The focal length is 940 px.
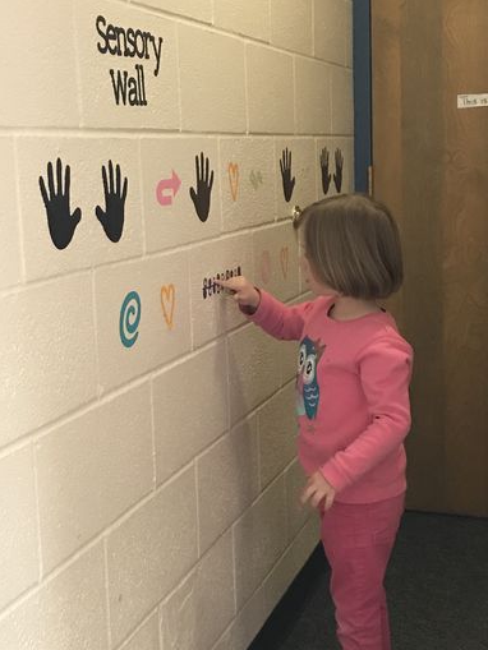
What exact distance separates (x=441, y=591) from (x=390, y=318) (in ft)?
3.50

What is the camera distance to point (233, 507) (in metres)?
2.17

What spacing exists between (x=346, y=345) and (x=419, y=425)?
128 centimetres

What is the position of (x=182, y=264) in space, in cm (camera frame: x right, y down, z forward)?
(-12, -12, 185)

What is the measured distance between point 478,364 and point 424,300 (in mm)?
273

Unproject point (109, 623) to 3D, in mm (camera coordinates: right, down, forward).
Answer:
(-234, 518, 1628)

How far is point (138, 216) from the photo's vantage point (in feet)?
5.48

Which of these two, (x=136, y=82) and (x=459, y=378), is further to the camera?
(x=459, y=378)

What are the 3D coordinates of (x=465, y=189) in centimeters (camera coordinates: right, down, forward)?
(71, -43, 299)

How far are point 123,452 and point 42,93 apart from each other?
64cm

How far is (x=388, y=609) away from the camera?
262cm

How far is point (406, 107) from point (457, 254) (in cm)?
50

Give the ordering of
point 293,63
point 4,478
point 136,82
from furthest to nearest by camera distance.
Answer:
point 293,63 > point 136,82 > point 4,478

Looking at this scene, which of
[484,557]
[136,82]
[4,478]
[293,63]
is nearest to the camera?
[4,478]

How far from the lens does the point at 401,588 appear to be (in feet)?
9.01

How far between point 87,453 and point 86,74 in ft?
2.01

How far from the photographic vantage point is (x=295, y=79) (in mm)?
2492

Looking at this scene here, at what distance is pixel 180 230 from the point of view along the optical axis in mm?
1836

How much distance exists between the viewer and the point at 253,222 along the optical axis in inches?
87.6

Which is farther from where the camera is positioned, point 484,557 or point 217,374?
point 484,557

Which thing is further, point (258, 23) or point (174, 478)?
point (258, 23)

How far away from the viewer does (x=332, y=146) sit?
9.32ft

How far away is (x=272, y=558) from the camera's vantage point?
246 cm
